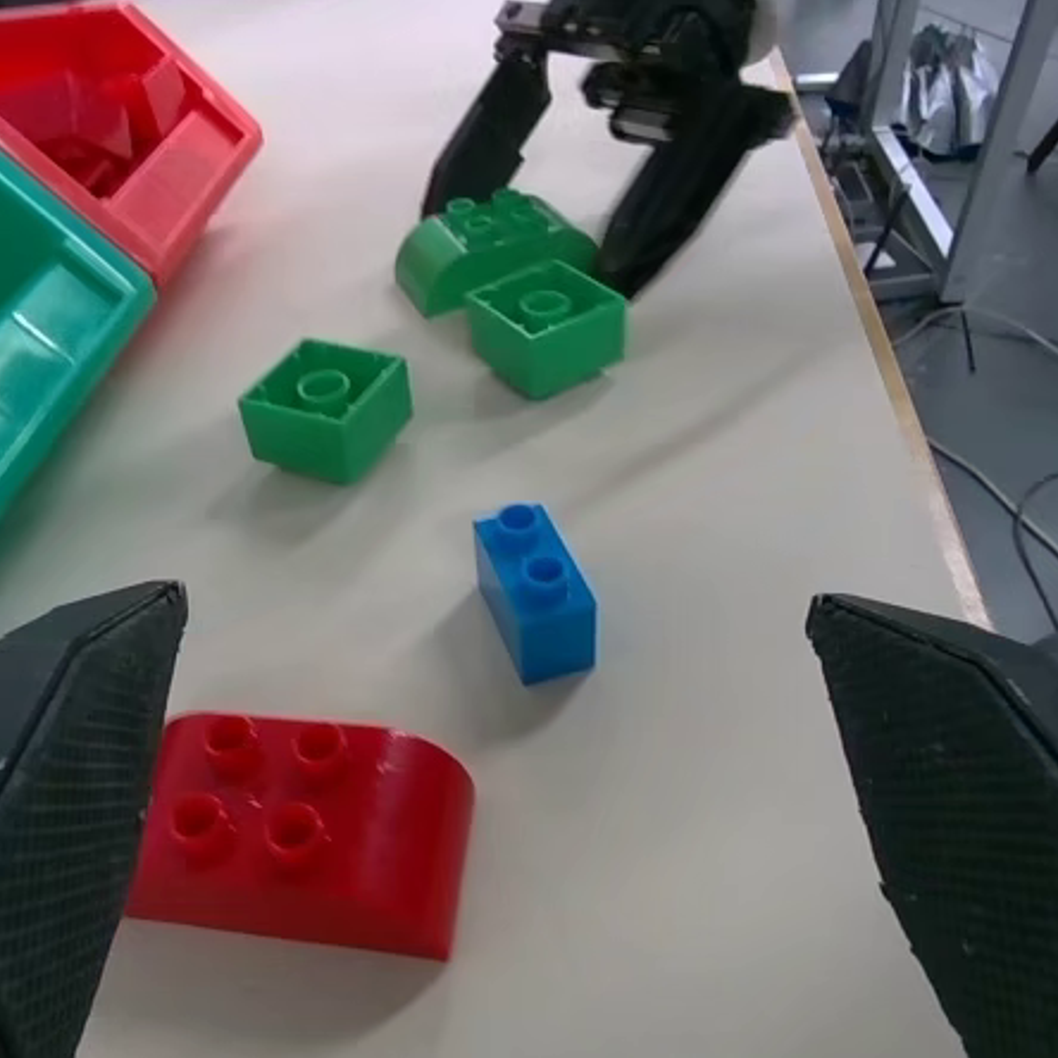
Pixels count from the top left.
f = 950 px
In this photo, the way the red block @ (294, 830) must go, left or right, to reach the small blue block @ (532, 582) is right.
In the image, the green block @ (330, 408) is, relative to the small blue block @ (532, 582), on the left.
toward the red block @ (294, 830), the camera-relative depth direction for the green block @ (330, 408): closer
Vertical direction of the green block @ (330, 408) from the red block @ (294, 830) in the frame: up
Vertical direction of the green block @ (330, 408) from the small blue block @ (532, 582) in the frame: up
